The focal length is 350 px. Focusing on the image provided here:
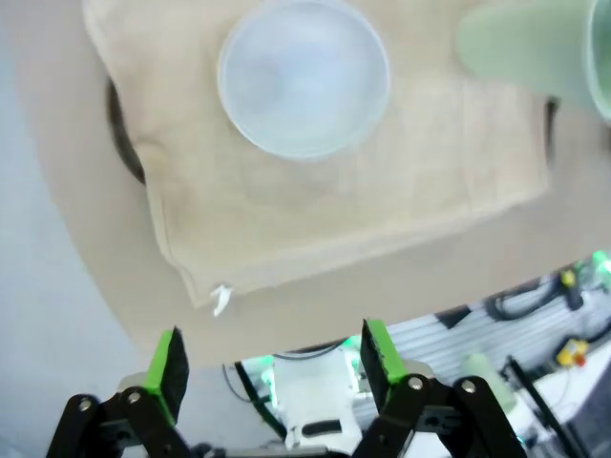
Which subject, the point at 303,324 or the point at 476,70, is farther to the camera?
the point at 303,324

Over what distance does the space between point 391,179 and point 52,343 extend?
5.742 ft

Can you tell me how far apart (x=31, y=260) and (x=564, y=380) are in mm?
1962

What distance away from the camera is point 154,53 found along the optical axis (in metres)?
0.238

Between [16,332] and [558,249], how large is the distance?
6.787 feet

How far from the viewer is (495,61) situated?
0.698ft

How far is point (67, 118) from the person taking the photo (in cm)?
25.5

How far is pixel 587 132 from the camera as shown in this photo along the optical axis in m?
0.310

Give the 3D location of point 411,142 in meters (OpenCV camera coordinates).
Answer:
(0.103, -0.085, 0.295)

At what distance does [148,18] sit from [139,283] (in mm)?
263

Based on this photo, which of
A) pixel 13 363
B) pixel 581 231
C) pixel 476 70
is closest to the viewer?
pixel 476 70

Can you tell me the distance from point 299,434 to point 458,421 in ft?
1.399

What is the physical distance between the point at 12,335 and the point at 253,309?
175.8 centimetres

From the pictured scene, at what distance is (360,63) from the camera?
25.8cm

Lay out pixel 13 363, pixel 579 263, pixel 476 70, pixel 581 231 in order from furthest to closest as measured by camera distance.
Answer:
pixel 13 363 → pixel 579 263 → pixel 581 231 → pixel 476 70

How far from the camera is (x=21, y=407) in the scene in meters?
1.607

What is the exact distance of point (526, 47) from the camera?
0.538 feet

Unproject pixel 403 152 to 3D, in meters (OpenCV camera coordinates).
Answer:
(0.095, -0.076, 0.298)

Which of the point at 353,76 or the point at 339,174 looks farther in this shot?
the point at 339,174

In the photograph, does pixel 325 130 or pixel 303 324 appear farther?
pixel 303 324

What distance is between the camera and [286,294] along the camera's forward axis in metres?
0.372

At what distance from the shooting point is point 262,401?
603 mm

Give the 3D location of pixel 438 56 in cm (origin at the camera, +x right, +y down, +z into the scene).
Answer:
(12.3, -15.7, 25.9)
